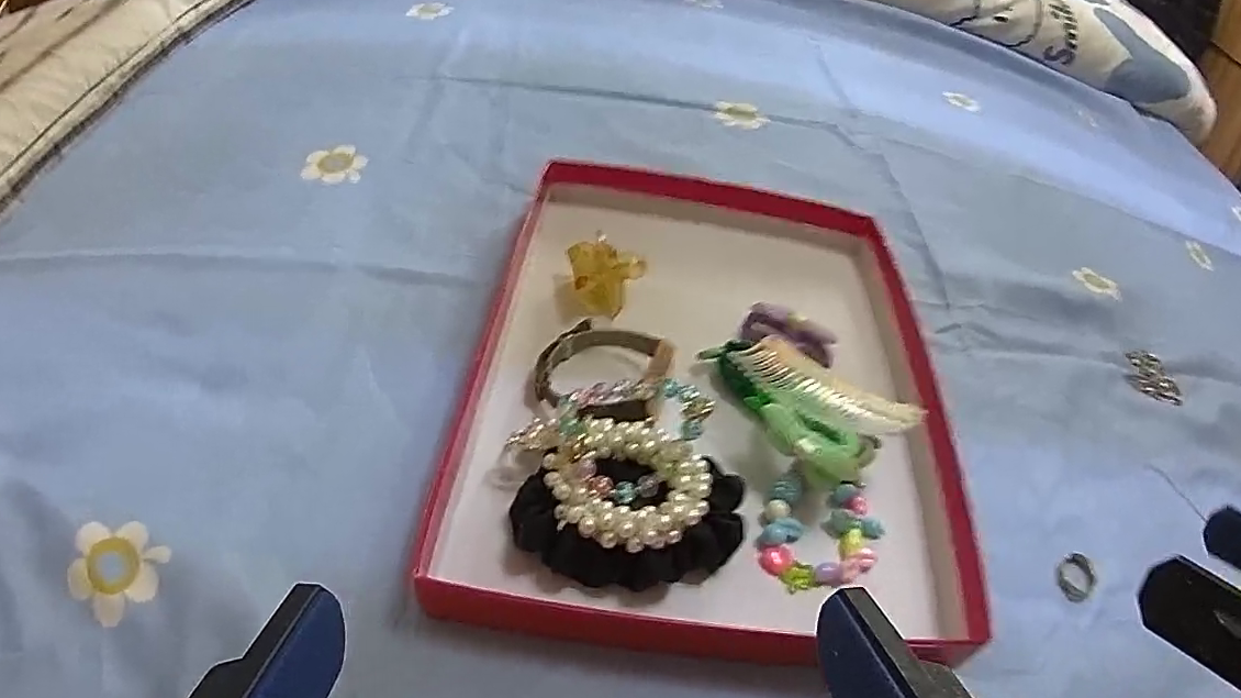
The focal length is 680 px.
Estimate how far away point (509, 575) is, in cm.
24.4
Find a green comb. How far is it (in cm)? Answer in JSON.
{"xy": [803, 405], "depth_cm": 28.4}
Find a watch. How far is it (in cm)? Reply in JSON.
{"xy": [601, 355], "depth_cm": 32.5}
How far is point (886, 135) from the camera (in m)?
0.525
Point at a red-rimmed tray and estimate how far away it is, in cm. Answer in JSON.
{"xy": [913, 350], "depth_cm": 32.5}
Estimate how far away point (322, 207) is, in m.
0.386
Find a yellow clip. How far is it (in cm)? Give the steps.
Position in the image: (601, 273)
Edges: (581, 307), (613, 245)
Size in the image = √((613 - 581)² + (307 - 245)²) = 70 px
Real size ≈ 3.6 cm
Depth = focal length × real size / size in the image = 680 × 3.6 / 70 = 35.0 cm
